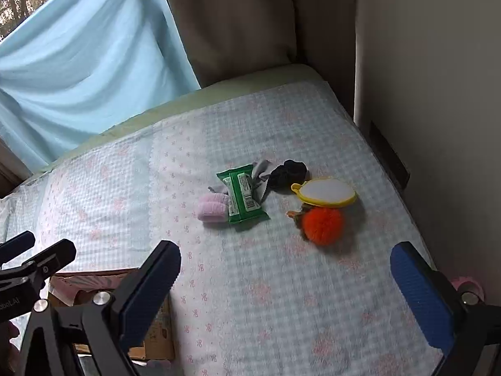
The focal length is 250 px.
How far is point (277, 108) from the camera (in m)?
0.661
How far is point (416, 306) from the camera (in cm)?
8.2
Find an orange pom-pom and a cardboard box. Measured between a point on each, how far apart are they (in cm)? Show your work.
Orange pom-pom: pixel (322, 223), depth ≈ 40.6 cm
Cardboard box: pixel (101, 280), depth ≈ 38.7 cm
Difference across the image ≈ 46.4 cm
Depth difference = 40.6 - 38.7 = 1.9 cm
Distance = sqrt(difference across the image^2 + depth difference^2) = sqrt(46.4^2 + 1.9^2) = 46.4 cm
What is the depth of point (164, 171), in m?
0.605
